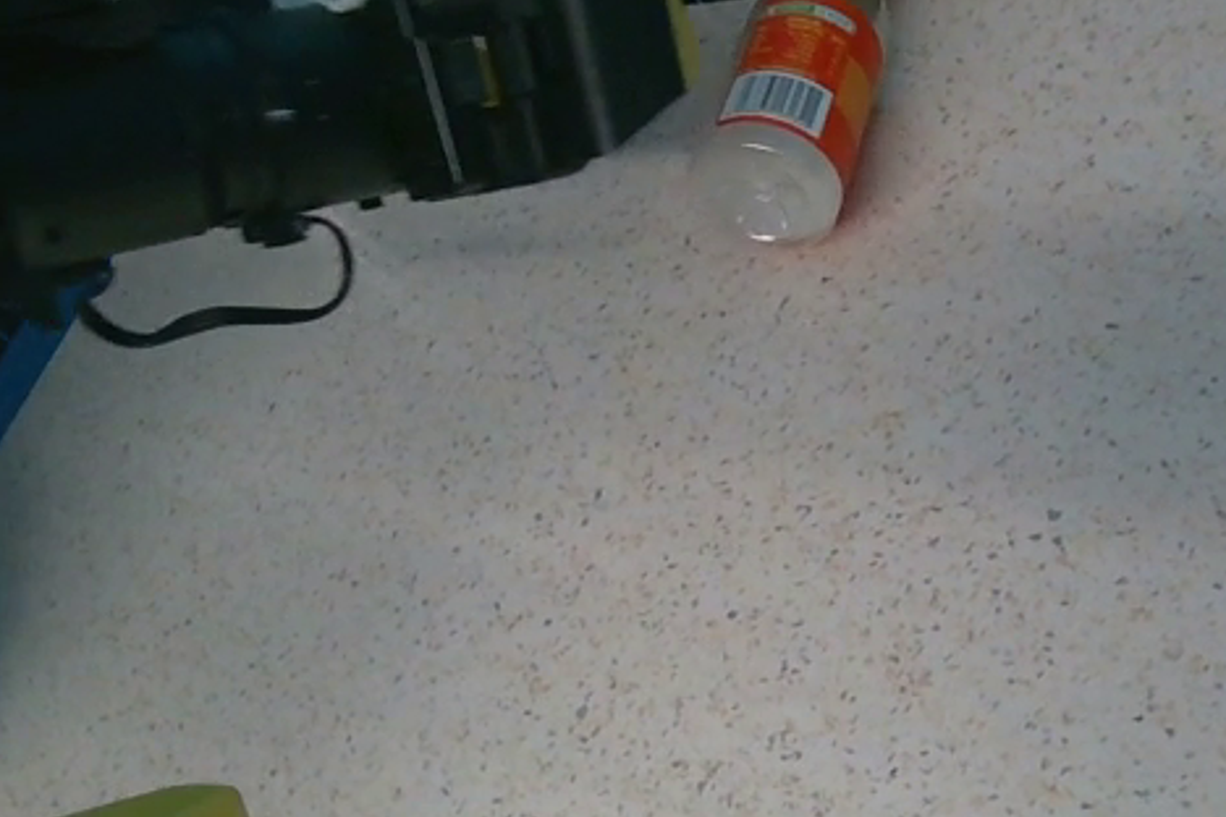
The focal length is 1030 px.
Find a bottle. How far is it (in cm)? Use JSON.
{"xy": [779, 155], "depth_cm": 36.6}
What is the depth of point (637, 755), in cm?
33.7
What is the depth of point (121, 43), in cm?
25.0
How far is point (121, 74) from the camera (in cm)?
24.9
